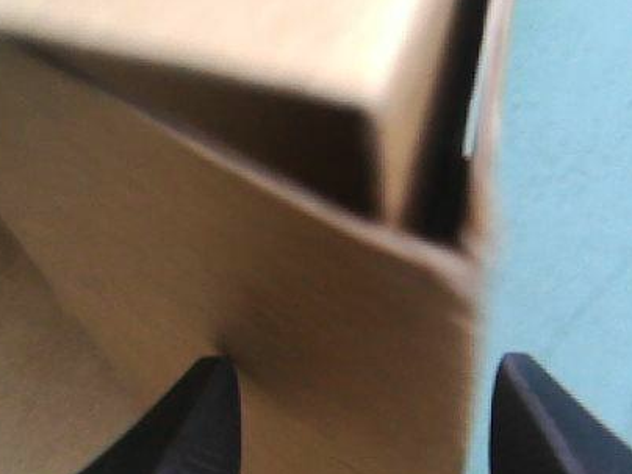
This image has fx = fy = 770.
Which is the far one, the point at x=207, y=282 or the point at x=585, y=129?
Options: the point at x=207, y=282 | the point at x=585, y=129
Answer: the point at x=585, y=129
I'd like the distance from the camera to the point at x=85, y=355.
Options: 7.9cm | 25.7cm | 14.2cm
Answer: 25.7cm
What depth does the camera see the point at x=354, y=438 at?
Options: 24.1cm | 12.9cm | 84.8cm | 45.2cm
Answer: 12.9cm
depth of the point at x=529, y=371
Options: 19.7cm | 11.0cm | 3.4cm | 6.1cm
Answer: 11.0cm
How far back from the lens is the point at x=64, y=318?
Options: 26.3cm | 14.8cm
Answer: 26.3cm
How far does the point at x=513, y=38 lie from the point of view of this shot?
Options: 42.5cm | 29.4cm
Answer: 29.4cm
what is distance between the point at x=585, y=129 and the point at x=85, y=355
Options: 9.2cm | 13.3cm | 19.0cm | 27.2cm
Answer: 19.0cm
